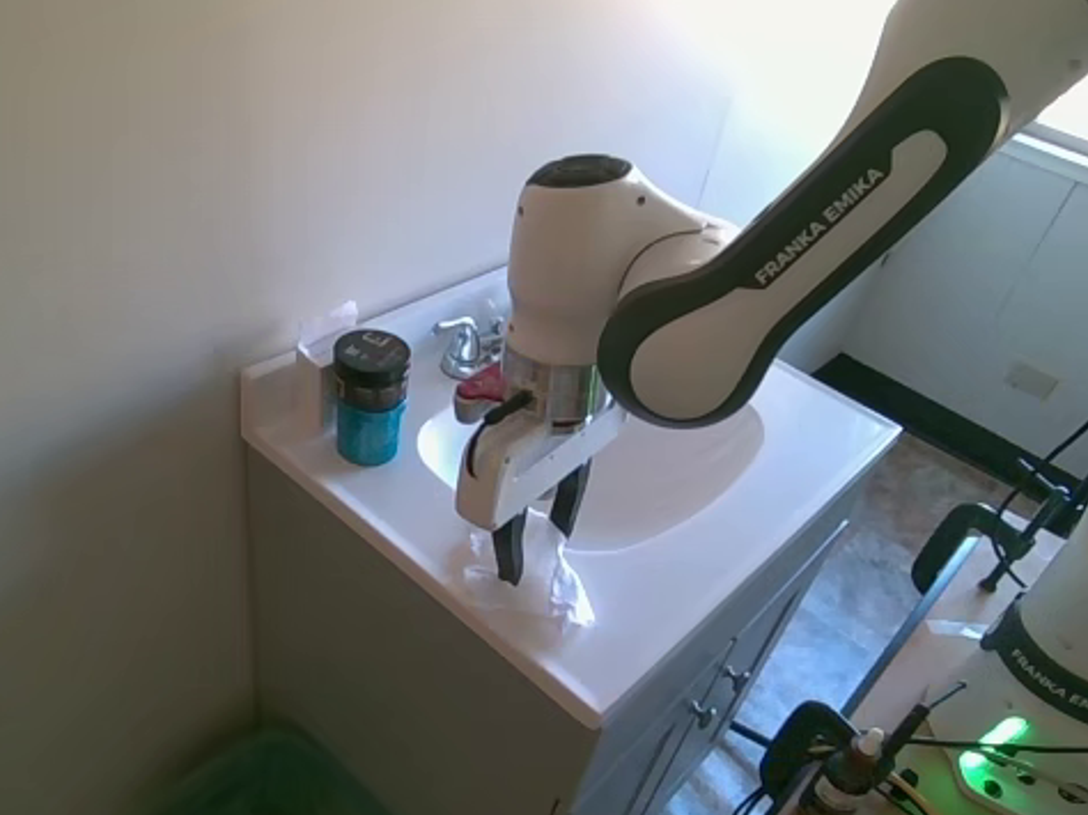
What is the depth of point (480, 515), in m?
0.682
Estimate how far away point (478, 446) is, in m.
0.652
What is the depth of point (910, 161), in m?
0.472
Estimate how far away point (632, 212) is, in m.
0.597
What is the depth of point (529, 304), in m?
0.634
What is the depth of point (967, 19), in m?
0.460
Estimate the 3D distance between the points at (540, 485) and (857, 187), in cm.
32.3
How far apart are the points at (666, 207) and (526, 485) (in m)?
0.226
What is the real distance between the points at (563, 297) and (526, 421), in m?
0.103
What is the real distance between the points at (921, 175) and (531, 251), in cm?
23.9
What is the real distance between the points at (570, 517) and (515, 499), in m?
0.133
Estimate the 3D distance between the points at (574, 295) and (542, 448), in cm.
13.4
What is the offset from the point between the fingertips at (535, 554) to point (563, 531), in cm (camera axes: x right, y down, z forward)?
2.6, -2.0, 1.5
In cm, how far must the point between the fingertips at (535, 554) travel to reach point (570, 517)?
4.5
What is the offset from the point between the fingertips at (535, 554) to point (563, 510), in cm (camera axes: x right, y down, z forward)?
2.5, -3.9, 0.2
